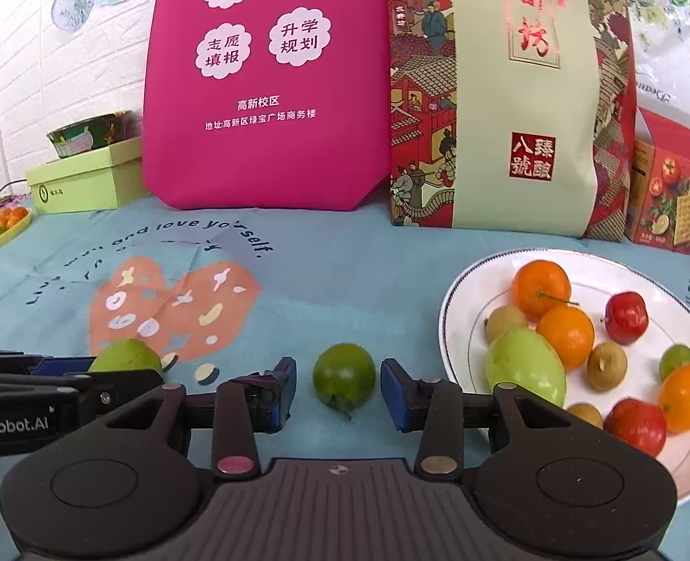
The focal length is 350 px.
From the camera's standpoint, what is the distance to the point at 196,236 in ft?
1.02

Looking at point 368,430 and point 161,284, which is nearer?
point 368,430

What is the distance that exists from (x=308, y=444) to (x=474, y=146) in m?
0.26

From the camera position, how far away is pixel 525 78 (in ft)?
0.72

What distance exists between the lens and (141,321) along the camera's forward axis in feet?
0.68

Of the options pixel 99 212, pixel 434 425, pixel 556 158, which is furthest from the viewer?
pixel 99 212

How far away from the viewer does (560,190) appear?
26.1cm

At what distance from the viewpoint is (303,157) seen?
1.085ft

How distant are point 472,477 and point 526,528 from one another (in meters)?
0.02

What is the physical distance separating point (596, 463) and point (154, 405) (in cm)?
10.3

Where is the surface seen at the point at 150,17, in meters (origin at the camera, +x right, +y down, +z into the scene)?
(-0.331, -0.450, 0.392)

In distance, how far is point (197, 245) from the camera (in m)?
0.26

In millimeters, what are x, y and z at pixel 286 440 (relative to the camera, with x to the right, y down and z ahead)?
(-26, 72, 142)

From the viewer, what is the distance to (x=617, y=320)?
0.17 meters

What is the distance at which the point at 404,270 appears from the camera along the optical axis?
0.849 ft

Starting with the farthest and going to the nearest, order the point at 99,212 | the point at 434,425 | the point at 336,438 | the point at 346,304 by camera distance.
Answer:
the point at 99,212
the point at 346,304
the point at 336,438
the point at 434,425

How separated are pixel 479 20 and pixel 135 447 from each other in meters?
0.32

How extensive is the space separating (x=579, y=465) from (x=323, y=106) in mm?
338

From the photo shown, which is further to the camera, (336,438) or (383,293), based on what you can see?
(383,293)

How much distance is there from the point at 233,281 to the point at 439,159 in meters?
0.20

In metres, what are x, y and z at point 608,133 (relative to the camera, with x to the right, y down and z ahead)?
(0.259, -0.144, 0.244)

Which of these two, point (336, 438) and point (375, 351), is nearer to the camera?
point (336, 438)

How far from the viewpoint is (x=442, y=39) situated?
22.5 cm
